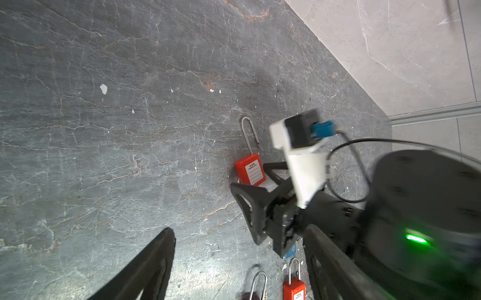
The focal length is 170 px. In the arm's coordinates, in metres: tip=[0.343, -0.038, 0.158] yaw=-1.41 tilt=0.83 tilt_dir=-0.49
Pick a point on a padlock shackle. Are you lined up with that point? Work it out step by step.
Padlock shackle: at (246, 118)
Spot straight below the gripper: (174, 201)
Error right in the picture: about 0.111 m
Error up in the picture: about 0.120 m
Picture right, in the arm's axes = (cos(yaw), sin(yaw)) = (cos(-1.41), sin(-1.41)) = (0.160, -0.987)
Picture up, in the arm's axes = (-sin(yaw), cos(yaw)) = (0.987, 0.160)
Move = error right * picture right + error up * picture up = 0.111 * (0.160, -0.987) + 0.120 * (0.987, 0.160) = (0.136, -0.090) m
New position = tip + move = (0.343, -0.038) + (0.136, -0.090) = (0.479, -0.128) m
Length of the move = sqrt(0.136^2 + (-0.090)^2) = 0.163 m
Lined up (within 0.02 m)? 0.163 >= 0.02, so no
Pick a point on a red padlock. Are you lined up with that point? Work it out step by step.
Red padlock: at (248, 166)
Spot straight below the gripper: (174, 201)
Error right in the picture: about 0.101 m
Error up in the picture: about 0.042 m
Picture right, in the arm's axes = (cos(yaw), sin(yaw)) = (cos(-1.41), sin(-1.41)) = (0.160, -0.987)
Picture up, in the arm's axes = (-sin(yaw), cos(yaw)) = (0.987, 0.160)
Move = error right * picture right + error up * picture up = 0.101 * (0.160, -0.987) + 0.042 * (0.987, 0.160) = (0.058, -0.093) m
New position = tip + move = (0.343, -0.038) + (0.058, -0.093) = (0.401, -0.131) m
Length of the move = sqrt(0.058^2 + (-0.093)^2) = 0.110 m
Lined up (within 0.02 m)? 0.110 >= 0.02, so no
